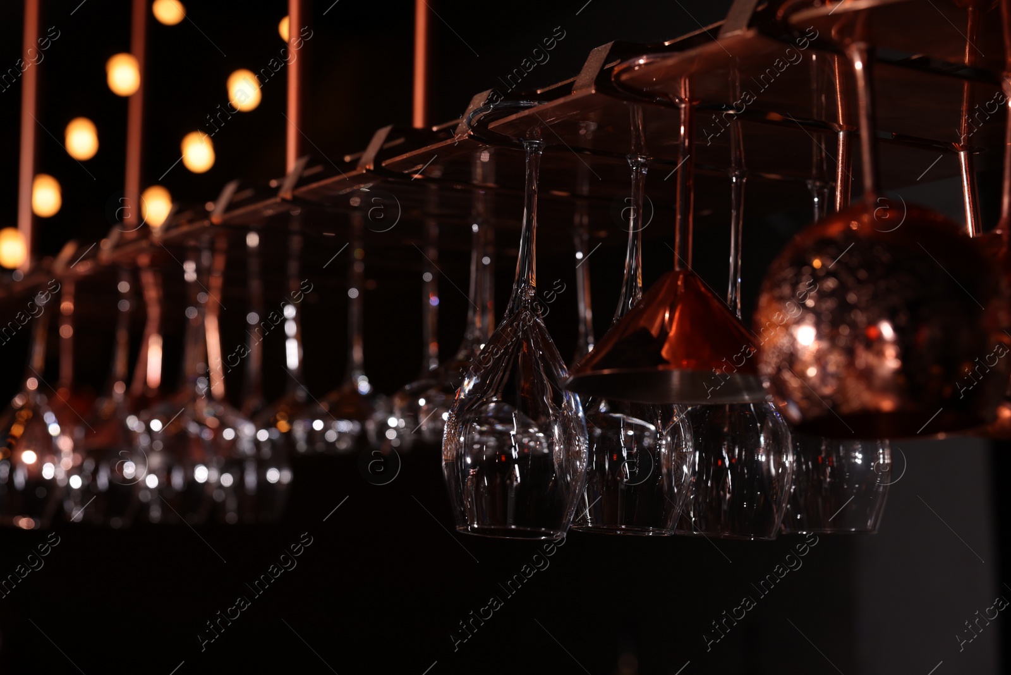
The surface at (x=918, y=301) sits 58.9 cm from the camera.
Seen from the camera, the upside-down wine glass at pixel (x=822, y=460) lies at a depth of 84.0 cm.
Straight-line distance, the surface at (x=918, y=301) to the upside-down wine glass at pixel (x=822, y=460): 25.9 cm.
Seen from the camera, the surface at (x=688, y=393) lies at a depth of 76.6 cm.
From the viewpoint of this photo, the surface at (x=829, y=245) is 60.6 cm away.
The camera is separated from the surface at (x=954, y=367) by 59.0 cm.
